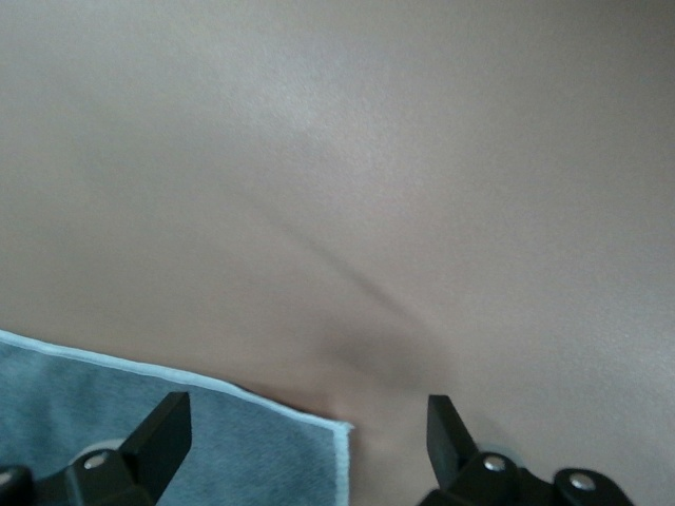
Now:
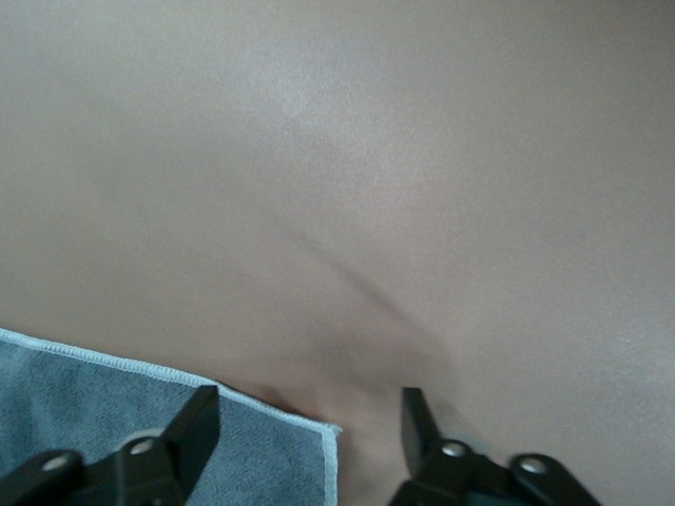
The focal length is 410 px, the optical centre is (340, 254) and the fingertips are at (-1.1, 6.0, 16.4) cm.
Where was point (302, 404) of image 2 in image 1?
[314, 402]
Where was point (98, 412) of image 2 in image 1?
[116, 414]
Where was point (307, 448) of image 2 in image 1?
[319, 444]
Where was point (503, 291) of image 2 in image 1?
[501, 296]
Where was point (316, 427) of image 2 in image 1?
[329, 425]
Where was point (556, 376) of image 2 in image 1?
[548, 373]
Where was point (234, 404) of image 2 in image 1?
[248, 404]
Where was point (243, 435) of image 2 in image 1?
[257, 434]
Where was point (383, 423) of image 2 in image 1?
[393, 419]
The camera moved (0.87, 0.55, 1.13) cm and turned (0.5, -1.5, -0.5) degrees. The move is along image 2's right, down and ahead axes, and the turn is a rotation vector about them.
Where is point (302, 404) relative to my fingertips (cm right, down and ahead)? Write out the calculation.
Same point in image 1: (314, 402)
Lens distortion: small
With the camera's turn undone = (314, 402) rotated by (-0.5, 1.5, 0.5) degrees = (323, 406)
Shift in x = 323 − 302 = 21 px
Pixels from centre = 323 − 340 = -17 px
Depth = (focal length × move right − pixels from centre × move ahead) ÷ shift = (410 × 0.87 − (-17) × 1.13) ÷ 21 = (356.7 − (-19.21)) ÷ 21 = 375.91 ÷ 21 = 17.9 cm
Right of the camera = (x − centre x) × depth ÷ focal length = (302 − 340) × 17.9 ÷ 410 = -1.7 cm
Down from the camera = (y − centre y) × depth ÷ focal length = (404 − 254) × 17.9 ÷ 410 = 6.5 cm
From the fingertips = (right, down, depth) − fingertips = (-1.7, 6.5, 17.9) − (-1.1, 6.0, 16.4) = (-0.6, 0.5, 1.5) cm
Between the fingers? maybe
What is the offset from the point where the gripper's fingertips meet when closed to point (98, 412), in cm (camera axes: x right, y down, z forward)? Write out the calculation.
Same point in image 1: (116, 414)
Lens distortion: small
With the camera's turn undone = (116, 414) rotated by (-0.5, 1.5, 0.5) degrees = (128, 414)
Shift in x = 128 − 98 = 30 px
Pixels from centre = 128 − 340 = -212 px
Depth = (focal length × move right − pixels from centre × move ahead) ÷ shift = (410 × 0.87 − (-212) × 1.13) ÷ 30 = (356.7 − (-239.56)) ÷ 30 = 596.26 ÷ 30 = 19.9 cm
Right of the camera ≈ -11.9 cm
Down from the camera ≈ 7.8 cm
From the fingertips = (right, down, depth) − fingertips = (-11.9, 7.8, 19.9) − (-1.1, 6.0, 16.4) = (-10.8, 1.8, 3.5) cm
Between the fingers? no
